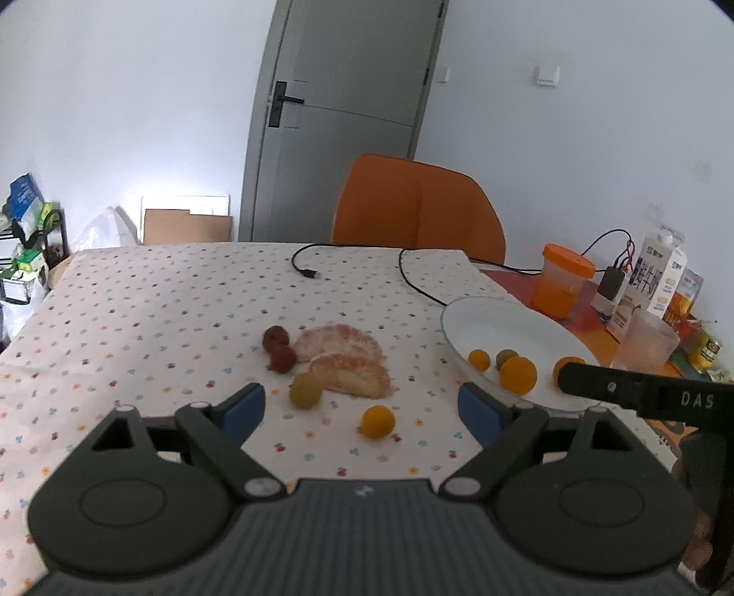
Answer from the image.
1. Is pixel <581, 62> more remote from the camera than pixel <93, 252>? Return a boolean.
True
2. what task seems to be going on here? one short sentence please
it looks like the round fruit and other food on the table is being moved onto a white plate.
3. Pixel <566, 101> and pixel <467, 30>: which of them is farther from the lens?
pixel <467, 30>
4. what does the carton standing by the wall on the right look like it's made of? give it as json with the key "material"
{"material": "cardboard"}
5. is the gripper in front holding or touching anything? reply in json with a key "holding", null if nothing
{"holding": null}
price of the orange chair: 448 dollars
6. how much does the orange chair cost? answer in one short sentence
the orange chair costs 448 dollars.
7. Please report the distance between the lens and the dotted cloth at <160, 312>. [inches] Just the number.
13
